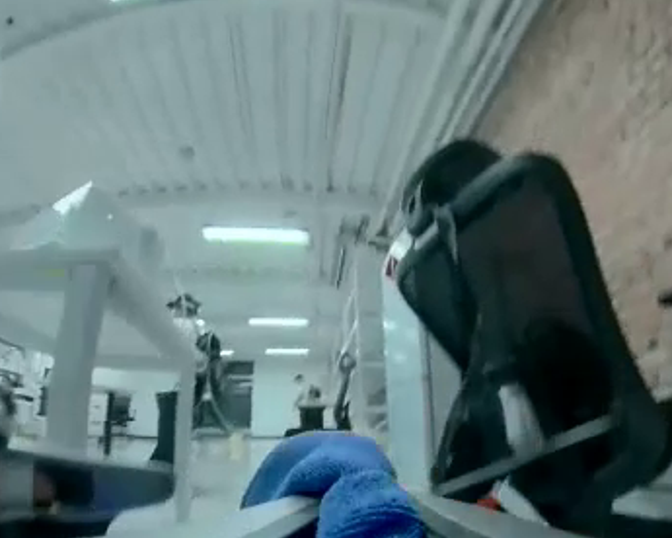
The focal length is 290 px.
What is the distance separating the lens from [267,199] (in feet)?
10.610

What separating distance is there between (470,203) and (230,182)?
312.5cm

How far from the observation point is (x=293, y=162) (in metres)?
3.003

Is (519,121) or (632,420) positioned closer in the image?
(632,420)

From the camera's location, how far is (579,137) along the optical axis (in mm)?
1061

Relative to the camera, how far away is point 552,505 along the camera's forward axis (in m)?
0.337

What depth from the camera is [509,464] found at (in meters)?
0.317

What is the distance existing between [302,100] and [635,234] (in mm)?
2421

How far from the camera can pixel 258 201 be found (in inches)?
126.68

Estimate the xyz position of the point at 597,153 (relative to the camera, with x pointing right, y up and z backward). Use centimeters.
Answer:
(103.4, 55.0, -96.2)

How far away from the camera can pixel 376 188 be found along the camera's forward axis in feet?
10.796

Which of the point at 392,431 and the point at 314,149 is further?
the point at 314,149

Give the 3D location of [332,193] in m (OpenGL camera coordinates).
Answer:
(-0.048, 0.824, -3.320)

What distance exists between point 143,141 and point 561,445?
11.565ft

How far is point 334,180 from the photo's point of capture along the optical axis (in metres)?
3.216

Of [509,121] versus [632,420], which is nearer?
[632,420]

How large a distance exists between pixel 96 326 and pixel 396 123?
2.706 meters
